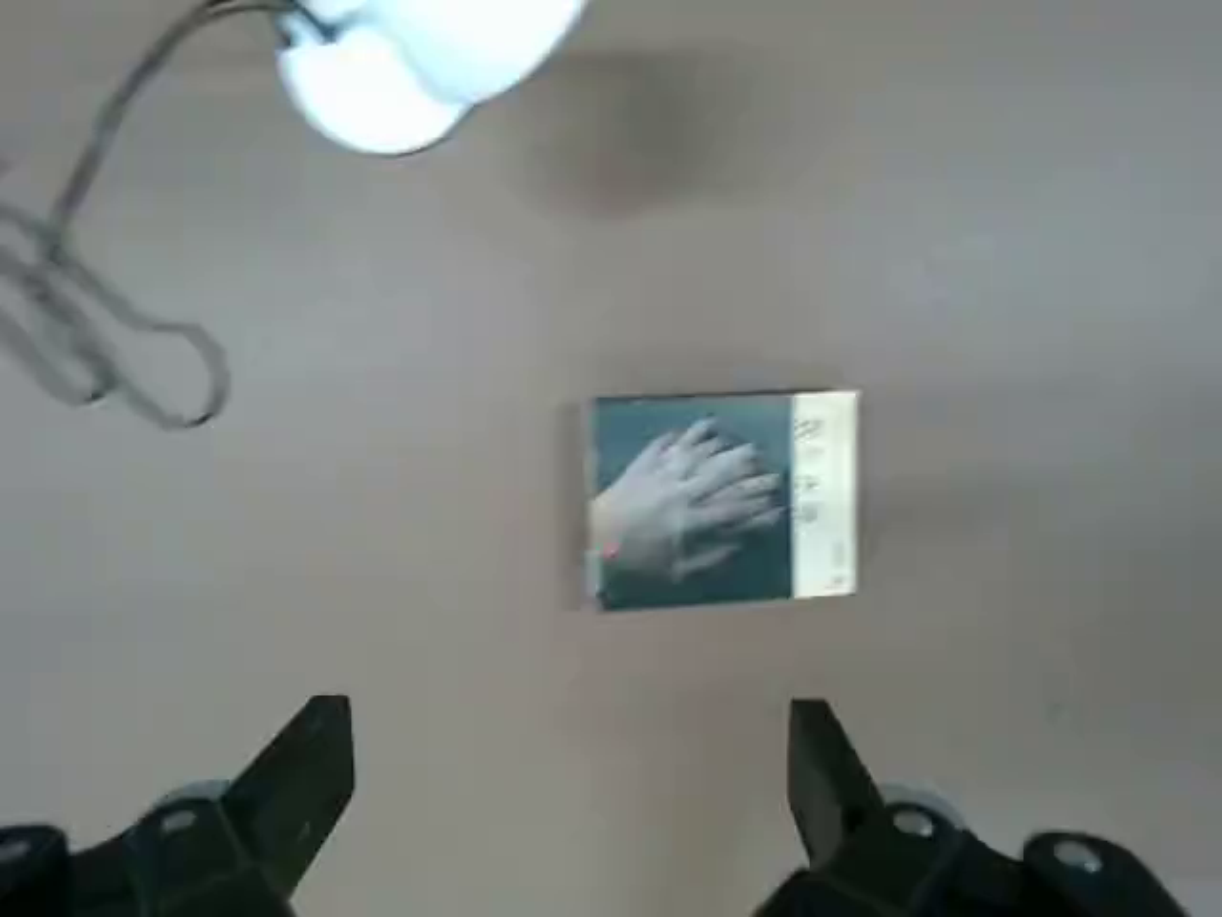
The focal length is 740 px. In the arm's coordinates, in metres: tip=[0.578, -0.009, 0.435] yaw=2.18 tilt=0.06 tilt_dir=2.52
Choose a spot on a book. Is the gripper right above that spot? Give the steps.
Book: at (722, 499)
Spot straight below the gripper: (582, 473)
Gap right in the picture ≈ 0.109 m
Gap up in the picture ≈ -0.019 m
Picture right, in the arm's axes = (cos(yaw), sin(yaw)) = (cos(2.18), sin(2.18)) = (-0.572, 0.820)
Picture up, in the arm's axes = (-sin(yaw), cos(yaw)) = (-0.820, -0.572)
Move = gap right * picture right + gap up * picture up = 0.109 * (-0.572, 0.820) + (-0.019) * (-0.820, -0.572) = (-0.047, 0.100) m
Goal = tip + move = (0.578, -0.009) + (-0.047, 0.100) = (0.531, 0.091) m
Length of the move = sqrt((-0.047)^2 + 0.100^2) = 0.110 m
Lined up (within 0.02 m)? 0.110 >= 0.02, so no
